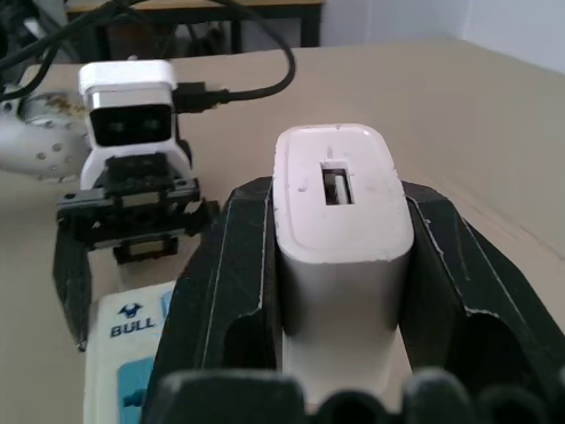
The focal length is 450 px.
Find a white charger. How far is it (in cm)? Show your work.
Pixel: (343, 228)
Endpoints: (282, 266), (407, 259)
Size in pixels = √((407 − 282)² + (266 − 259)²) = 125 px
Physical size ≈ 1.9 cm
Depth = focal length × physical size ÷ size in pixels = 450 × 1.9 ÷ 125 = 6.8 cm
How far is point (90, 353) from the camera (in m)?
0.200
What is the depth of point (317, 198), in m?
0.076
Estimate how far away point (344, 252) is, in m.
0.068
